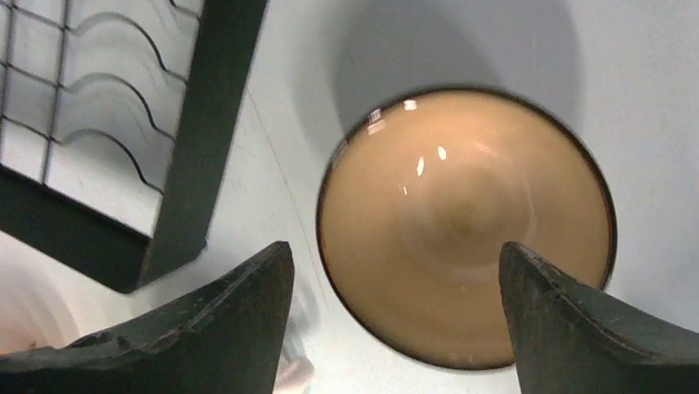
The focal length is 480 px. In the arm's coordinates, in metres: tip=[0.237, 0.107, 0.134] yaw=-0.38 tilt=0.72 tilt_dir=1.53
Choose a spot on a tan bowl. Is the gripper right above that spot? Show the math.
Tan bowl: at (463, 173)
Where the gripper would land: (455, 186)
Error right in the picture ≈ 0.003 m
Error up in the picture ≈ 0.008 m
Picture right, in the arm's axes = (cos(yaw), sin(yaw)) = (cos(-0.38), sin(-0.38)) = (0.929, -0.371)
Picture up, in the arm's axes = (-sin(yaw), cos(yaw)) = (0.371, 0.929)
Move = error right × picture right + error up × picture up = 0.003 × (0.929, -0.371) + 0.008 × (0.371, 0.929) = (0.006, 0.006) m
Goal = tip + move = (0.237, 0.107) + (0.006, 0.006) = (0.243, 0.113) m
Length of the move = √(0.006² + 0.006²) = 0.008 m
Lined up (within 0.02 m)? 0.008 < 0.02, so yes
